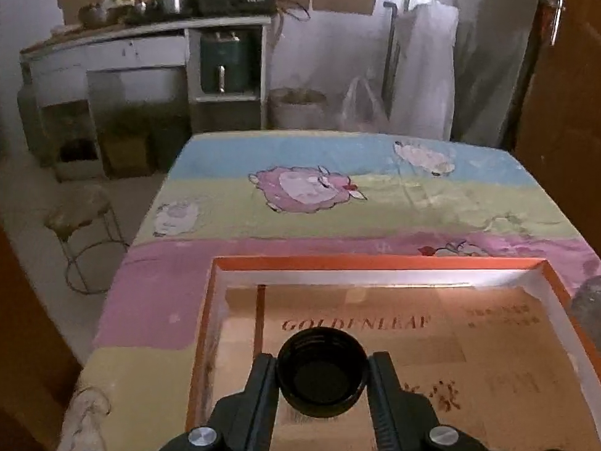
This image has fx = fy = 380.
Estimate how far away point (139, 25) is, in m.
1.192
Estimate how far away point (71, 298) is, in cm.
109.8
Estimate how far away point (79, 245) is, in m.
1.274
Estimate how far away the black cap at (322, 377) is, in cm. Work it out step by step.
Real span ≈ 3.1 cm
Edge pixels: (322, 327), (322, 418)
Span in pixels = 418 - 327 = 91 px
Distance from the camera = focal length * real span / span in pixels = 380 * 3.1 / 91 = 12.9 cm
